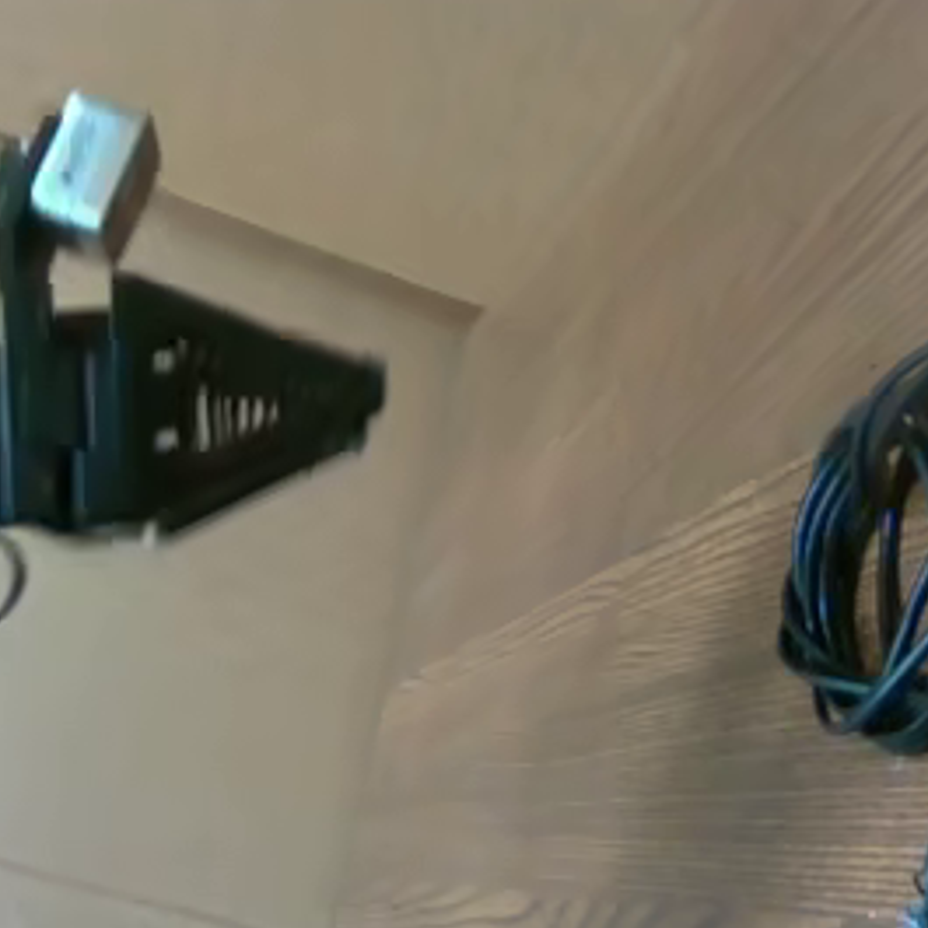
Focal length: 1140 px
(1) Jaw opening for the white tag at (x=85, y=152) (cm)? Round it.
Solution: 3
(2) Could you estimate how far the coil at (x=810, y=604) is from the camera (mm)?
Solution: 364
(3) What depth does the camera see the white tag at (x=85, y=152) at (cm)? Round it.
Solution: 33
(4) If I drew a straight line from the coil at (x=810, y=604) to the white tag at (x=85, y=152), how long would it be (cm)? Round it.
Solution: 27
